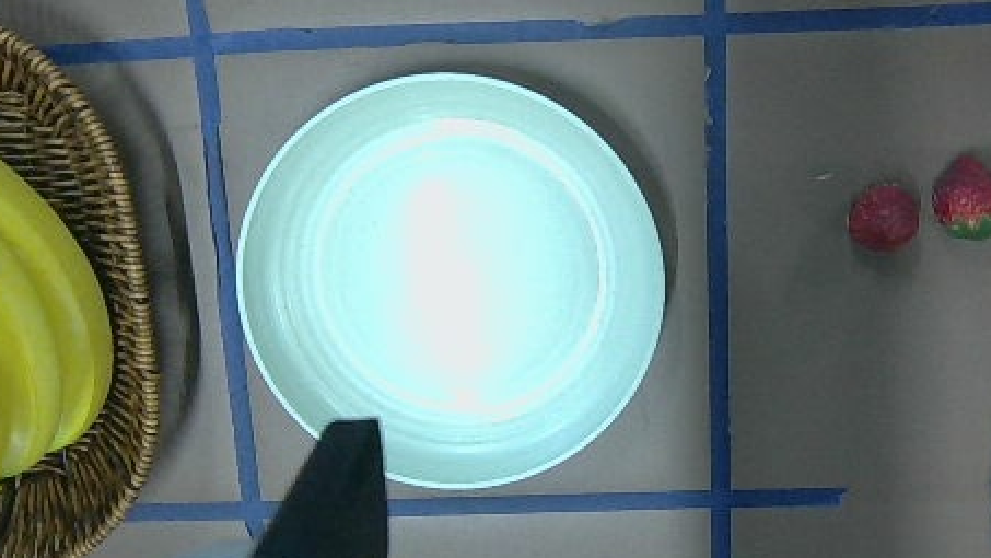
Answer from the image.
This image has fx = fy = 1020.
If the image gets a direction arrow showing which way the strawberry at (x=970, y=198) must move to reach the gripper, does it point right or left?
Answer:
left
Which side of the frame should the arm head for if it wants to touch the strawberry at (x=970, y=198): left or right?
Answer:
right
